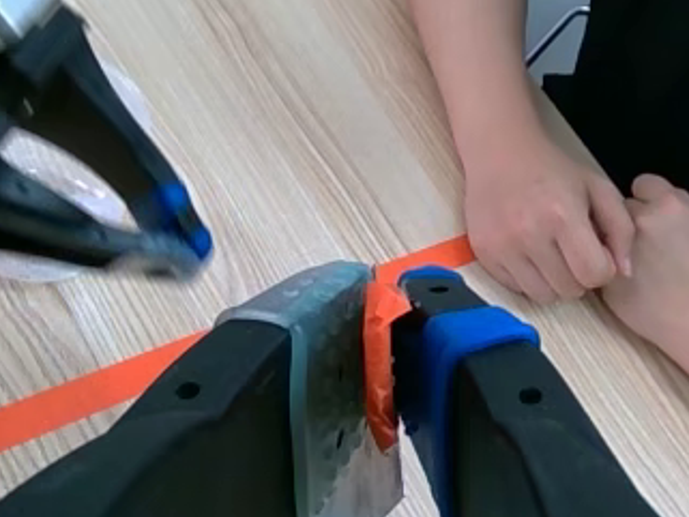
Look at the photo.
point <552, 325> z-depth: 0.53 m
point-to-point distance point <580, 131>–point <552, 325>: 0.23 m
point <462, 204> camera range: 0.56 m
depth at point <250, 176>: 0.52 m
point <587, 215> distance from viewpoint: 0.49 m
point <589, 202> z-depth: 0.51 m
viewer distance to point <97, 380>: 0.42 m
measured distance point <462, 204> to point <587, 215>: 0.10 m
